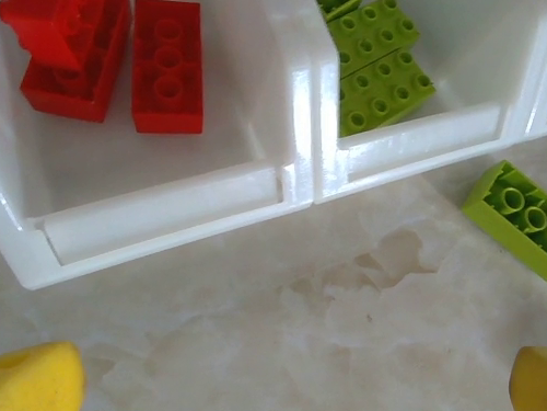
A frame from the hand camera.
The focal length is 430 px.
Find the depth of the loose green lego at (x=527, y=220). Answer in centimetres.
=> 22.0 centimetres
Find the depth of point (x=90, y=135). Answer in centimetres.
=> 21.2 centimetres
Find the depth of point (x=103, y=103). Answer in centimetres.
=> 20.6 centimetres
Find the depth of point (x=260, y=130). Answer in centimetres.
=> 20.2 centimetres
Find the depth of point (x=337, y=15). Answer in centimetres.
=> 23.5 centimetres
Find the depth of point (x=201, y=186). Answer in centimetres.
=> 17.1 centimetres
